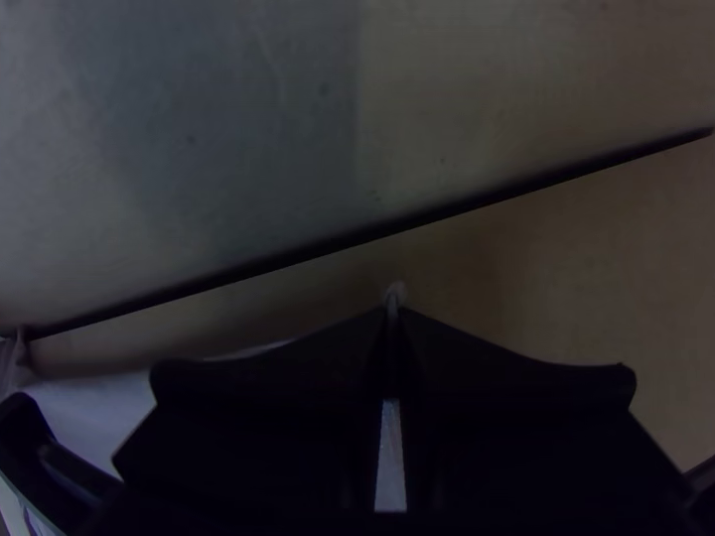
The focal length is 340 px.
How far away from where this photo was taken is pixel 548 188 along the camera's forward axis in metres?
0.166

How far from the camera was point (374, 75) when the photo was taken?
0.102 m

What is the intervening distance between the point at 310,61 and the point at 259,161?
0.051 m

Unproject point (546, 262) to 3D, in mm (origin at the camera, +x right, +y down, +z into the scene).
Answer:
(95, -1, 154)

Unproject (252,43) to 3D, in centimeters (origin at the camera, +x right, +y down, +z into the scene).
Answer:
(-3.3, -6.5, 8.2)

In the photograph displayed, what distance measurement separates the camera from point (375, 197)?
17.0cm

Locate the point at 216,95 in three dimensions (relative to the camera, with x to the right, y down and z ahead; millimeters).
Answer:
(-49, -56, 97)

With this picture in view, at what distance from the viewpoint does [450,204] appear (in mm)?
188

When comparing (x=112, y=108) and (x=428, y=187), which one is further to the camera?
(x=428, y=187)

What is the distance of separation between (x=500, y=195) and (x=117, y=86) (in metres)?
0.191

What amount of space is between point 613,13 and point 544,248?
120mm

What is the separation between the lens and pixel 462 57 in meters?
0.098

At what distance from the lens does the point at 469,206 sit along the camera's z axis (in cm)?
18.2

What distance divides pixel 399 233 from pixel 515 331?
0.078 m

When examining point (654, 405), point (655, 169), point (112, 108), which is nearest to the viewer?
point (112, 108)

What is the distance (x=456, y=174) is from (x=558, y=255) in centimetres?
6.8

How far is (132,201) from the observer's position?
0.134 meters

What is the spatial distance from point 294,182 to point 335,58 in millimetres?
65

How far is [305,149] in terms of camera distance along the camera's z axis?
0.428ft

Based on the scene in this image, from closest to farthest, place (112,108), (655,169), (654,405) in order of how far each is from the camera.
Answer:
(112,108), (654,405), (655,169)

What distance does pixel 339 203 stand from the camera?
17.0cm

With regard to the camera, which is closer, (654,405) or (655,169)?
(654,405)

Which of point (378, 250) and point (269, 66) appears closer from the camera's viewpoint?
point (269, 66)
